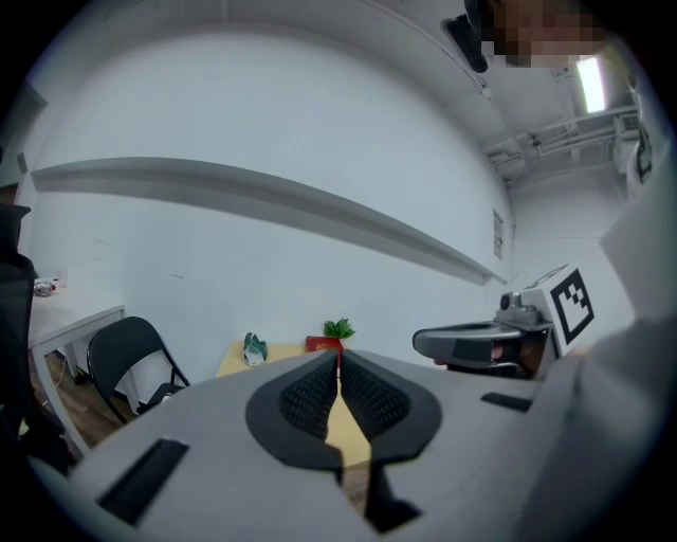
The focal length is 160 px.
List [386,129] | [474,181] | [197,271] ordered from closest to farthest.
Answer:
1. [197,271]
2. [386,129]
3. [474,181]

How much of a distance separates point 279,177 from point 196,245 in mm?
508

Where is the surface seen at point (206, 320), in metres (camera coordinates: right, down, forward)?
(-0.648, 0.240, 0.635)

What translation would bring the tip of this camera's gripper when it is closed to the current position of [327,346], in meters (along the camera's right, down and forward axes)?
(-0.065, 0.322, 0.640)

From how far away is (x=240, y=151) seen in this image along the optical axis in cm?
51.9

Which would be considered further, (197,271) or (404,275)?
(404,275)

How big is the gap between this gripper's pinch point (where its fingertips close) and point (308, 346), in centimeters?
69.9

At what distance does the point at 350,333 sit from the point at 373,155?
102.5 centimetres

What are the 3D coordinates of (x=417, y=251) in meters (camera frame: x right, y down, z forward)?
(0.585, -0.149, 1.116)

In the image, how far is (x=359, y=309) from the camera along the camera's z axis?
0.944 m

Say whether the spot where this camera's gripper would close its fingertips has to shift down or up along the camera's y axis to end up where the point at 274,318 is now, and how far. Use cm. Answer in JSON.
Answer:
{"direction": "down", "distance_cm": 18.5}

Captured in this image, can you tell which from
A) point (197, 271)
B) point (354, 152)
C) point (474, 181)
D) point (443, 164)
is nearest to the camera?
point (197, 271)

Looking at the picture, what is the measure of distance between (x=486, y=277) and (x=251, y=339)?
8.260 feet

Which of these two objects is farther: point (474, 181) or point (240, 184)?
point (474, 181)

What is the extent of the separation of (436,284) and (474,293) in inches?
33.67

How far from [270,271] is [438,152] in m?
1.532

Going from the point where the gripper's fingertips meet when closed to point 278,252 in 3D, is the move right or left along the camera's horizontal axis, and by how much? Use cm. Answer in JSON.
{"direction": "left", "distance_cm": 30.6}

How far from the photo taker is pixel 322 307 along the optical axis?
85.6cm

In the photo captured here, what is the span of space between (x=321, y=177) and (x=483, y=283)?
225.7 centimetres

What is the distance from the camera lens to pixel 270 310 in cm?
75.3

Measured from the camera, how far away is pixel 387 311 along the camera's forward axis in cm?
102.8

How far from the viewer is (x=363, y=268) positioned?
94.3cm

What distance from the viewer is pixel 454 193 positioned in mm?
1069

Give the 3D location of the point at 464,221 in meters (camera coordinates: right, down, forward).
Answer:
(1.076, -0.425, 1.125)

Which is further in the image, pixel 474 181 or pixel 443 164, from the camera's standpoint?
pixel 474 181

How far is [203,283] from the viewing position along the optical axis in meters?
0.628

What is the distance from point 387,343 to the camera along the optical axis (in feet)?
3.431
